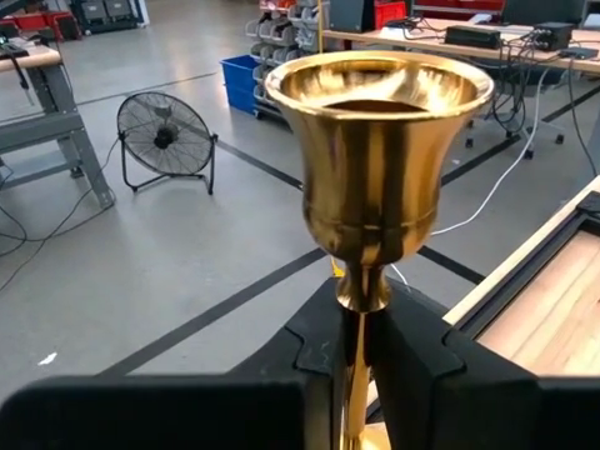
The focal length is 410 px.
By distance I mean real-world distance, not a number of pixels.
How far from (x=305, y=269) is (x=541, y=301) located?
4.696 ft

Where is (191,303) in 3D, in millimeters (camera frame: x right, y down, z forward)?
(-444, 324, 1696)

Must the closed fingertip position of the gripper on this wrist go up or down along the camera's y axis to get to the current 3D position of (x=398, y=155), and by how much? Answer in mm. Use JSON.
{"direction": "up", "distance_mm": 32}

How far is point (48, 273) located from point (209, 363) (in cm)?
101.0

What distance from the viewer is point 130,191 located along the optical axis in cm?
253.5

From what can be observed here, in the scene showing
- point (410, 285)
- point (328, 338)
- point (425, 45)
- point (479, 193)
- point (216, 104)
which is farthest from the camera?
point (216, 104)

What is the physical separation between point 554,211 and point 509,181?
14.35 inches

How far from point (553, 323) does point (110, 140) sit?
10.482ft

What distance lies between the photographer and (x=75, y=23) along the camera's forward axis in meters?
5.577

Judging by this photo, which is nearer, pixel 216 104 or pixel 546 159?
pixel 546 159

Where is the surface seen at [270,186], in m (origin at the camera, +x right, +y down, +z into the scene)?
(-0.174, -0.231, 2.482)

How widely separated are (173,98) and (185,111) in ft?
0.314

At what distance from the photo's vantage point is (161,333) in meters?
1.574

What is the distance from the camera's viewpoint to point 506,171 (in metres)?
2.406

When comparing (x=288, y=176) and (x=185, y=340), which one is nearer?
(x=185, y=340)

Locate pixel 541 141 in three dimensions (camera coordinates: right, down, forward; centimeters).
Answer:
(171.1, -58.8, 276.1)

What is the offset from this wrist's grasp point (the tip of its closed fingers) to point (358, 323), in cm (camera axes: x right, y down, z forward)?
(-0.3, 0.1, -2.1)

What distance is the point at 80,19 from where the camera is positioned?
5645 millimetres

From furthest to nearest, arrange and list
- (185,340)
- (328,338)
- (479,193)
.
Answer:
(479,193) > (185,340) > (328,338)

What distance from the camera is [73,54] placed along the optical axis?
531.0cm

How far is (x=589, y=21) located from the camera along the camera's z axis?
2246 millimetres

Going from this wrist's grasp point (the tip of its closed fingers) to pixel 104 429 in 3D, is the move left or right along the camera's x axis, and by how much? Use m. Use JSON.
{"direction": "left", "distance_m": 0.033}

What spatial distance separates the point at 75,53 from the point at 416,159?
6.440 meters

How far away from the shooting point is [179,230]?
2.154m

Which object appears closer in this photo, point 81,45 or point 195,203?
point 195,203

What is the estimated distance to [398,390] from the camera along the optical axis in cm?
7.6

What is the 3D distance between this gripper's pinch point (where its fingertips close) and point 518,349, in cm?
34.9
